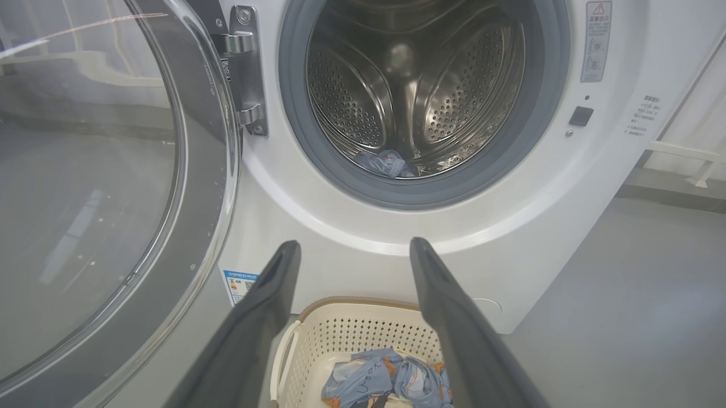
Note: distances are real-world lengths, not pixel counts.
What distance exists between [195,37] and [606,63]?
15.55 inches

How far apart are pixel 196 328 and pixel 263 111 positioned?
44.2 centimetres

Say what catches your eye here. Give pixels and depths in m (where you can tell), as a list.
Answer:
- washing machine door (114, 187)
- basket (363, 334): 0.496 m

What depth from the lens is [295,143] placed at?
14.42 inches

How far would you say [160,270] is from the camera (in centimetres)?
20.2

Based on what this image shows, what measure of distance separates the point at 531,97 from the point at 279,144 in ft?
1.047

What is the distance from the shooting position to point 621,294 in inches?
27.83

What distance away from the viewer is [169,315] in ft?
0.577

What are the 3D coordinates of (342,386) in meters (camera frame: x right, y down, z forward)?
(-0.031, 0.304, 0.440)

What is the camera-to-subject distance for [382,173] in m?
0.445

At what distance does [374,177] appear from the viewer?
42.8 cm

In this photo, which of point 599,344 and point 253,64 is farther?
point 599,344

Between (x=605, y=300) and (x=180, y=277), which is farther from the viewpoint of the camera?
(x=605, y=300)

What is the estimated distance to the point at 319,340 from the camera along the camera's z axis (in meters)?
0.477

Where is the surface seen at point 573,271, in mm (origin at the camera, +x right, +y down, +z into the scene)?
(593, 208, 761)

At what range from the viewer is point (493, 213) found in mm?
411

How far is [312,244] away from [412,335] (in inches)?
9.59

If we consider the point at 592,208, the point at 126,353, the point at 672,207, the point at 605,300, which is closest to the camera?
the point at 126,353
